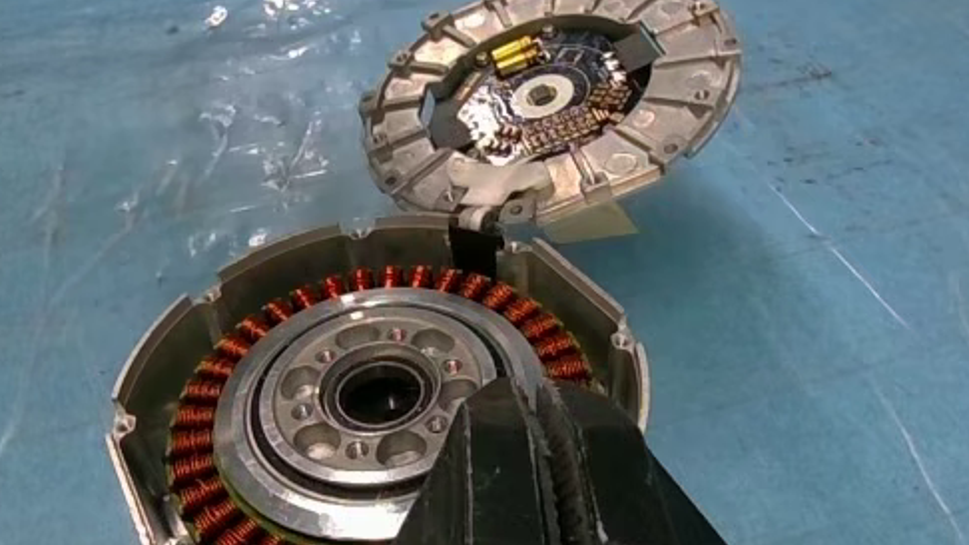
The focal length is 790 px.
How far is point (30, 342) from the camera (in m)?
0.200
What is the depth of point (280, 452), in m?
0.135
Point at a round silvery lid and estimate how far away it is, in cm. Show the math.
Position in the image: (539, 100)
Opposite edges: (371, 172), (728, 18)
Apparent size = √((728 - 371)² + (172 - 18)²) = 389 px
Real size ≈ 9.2 cm
Depth = focal length × real size / apparent size = 790 × 9.2 / 389 = 18.7 cm
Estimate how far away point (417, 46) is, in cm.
21.6
